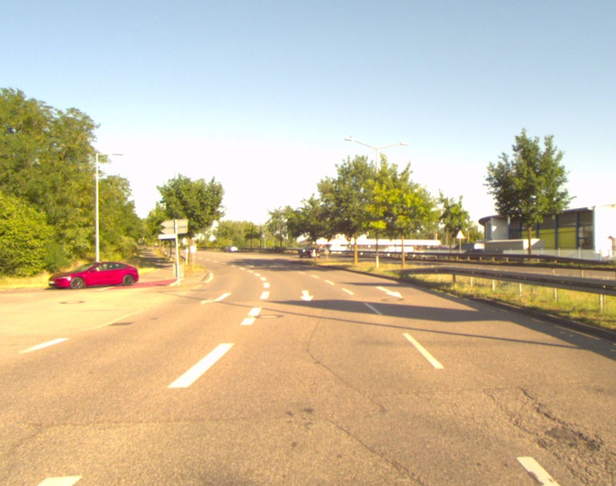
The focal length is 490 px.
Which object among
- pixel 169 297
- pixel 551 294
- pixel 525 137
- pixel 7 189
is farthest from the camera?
pixel 7 189

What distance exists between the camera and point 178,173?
136 ft

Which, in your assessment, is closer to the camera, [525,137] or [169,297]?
[169,297]

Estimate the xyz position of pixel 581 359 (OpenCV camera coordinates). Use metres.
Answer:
(4.11, 1.75, 6.94)

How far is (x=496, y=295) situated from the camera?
1485 centimetres

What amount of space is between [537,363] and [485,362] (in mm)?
737

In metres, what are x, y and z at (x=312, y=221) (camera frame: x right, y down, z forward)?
(0.87, -2.32, 55.03)

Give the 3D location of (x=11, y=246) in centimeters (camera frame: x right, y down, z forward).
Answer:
(-1860, 31, 3343)

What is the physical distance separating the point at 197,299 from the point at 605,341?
14.9 m

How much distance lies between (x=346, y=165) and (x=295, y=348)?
122ft

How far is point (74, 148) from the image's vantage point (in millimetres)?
43581

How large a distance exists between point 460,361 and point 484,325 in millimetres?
3699

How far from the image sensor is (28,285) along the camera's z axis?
29.9m

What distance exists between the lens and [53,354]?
9242 millimetres

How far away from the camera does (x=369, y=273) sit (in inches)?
1231

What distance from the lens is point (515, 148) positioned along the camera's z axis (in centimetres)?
3585

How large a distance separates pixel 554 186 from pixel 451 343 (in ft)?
101

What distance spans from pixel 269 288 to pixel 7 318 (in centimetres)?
1110

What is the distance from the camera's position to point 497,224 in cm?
6048

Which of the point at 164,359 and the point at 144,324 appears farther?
the point at 144,324

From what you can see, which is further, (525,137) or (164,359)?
(525,137)

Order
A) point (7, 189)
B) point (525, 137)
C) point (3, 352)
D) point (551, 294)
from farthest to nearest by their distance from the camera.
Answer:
point (7, 189), point (525, 137), point (551, 294), point (3, 352)

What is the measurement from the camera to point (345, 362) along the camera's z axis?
770cm
